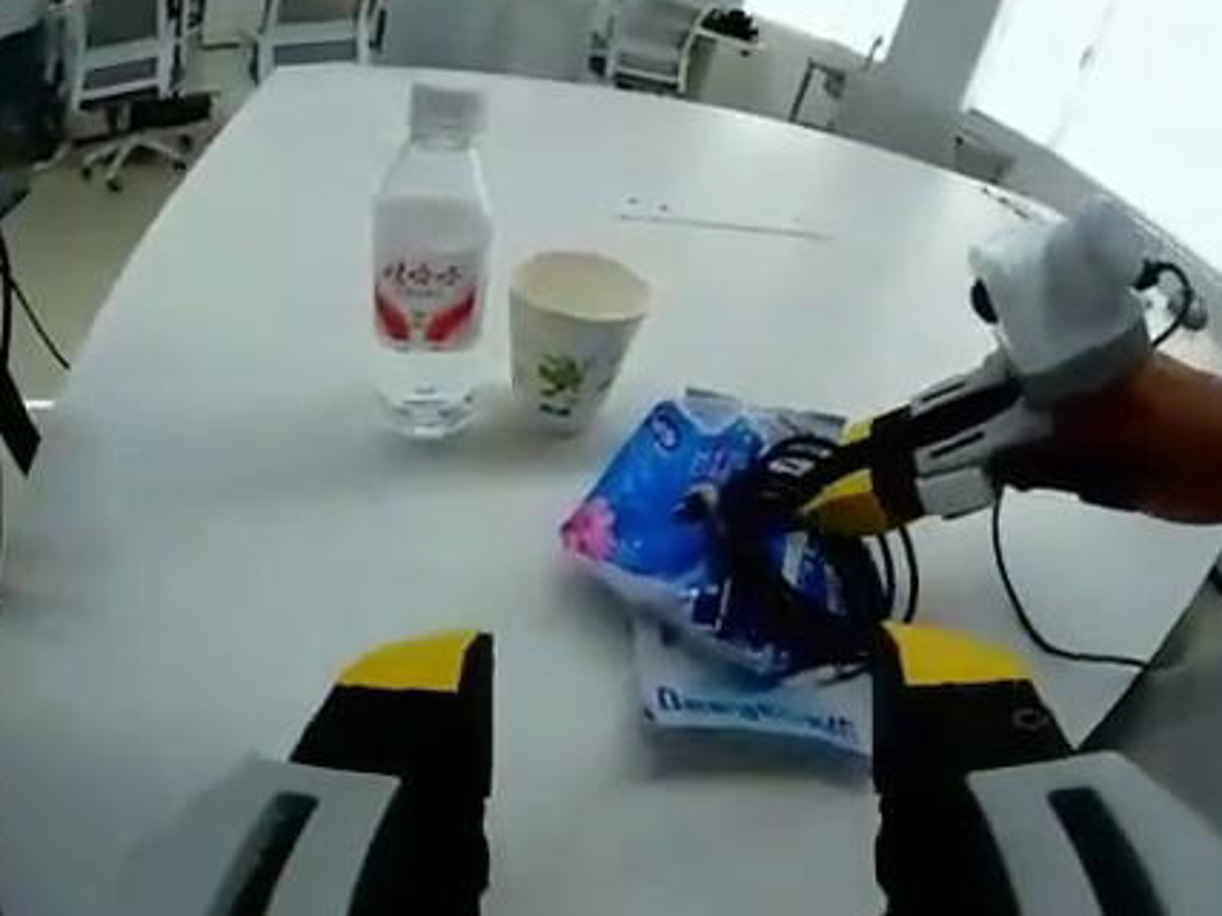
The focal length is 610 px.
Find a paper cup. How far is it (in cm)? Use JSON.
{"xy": [562, 333], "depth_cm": 27.9}
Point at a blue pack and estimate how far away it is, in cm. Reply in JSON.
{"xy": [631, 533], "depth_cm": 25.2}
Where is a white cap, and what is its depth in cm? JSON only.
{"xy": [442, 107], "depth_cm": 20.3}
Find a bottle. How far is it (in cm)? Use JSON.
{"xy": [433, 198], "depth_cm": 21.9}
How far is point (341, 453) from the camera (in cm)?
26.5
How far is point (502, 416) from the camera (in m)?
0.321
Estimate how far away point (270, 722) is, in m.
0.155
